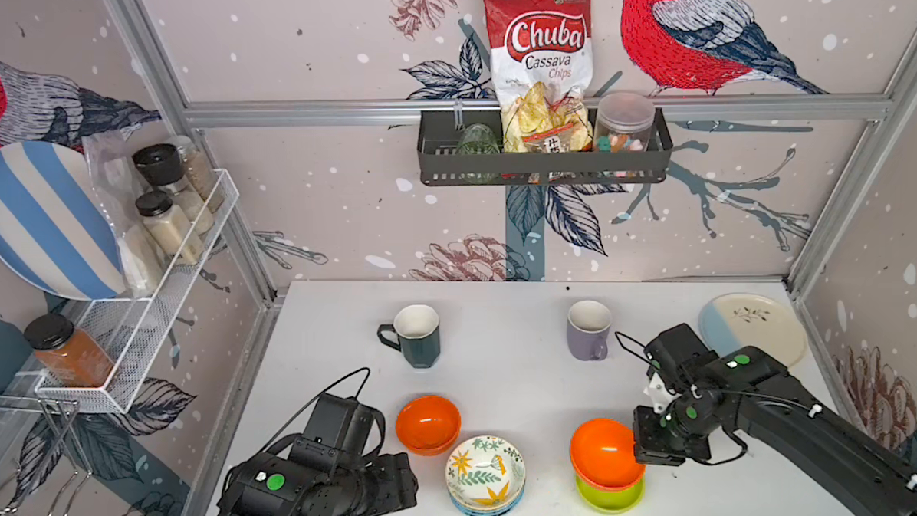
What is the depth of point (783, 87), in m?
0.96
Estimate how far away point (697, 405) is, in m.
0.61
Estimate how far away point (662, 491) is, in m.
0.92
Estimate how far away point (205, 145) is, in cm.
99.1
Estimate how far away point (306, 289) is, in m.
1.25
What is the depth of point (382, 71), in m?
0.92
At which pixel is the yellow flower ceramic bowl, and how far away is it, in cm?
(480, 471), 89.8 cm
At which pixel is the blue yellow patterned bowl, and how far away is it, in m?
(503, 511), 0.841 m
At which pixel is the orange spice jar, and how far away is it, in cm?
(66, 356), 62.1 cm
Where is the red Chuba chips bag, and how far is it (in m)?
(540, 36), 0.804 m
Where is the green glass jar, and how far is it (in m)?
(476, 140), 0.946 m
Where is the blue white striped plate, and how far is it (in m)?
(41, 205), 0.679 m
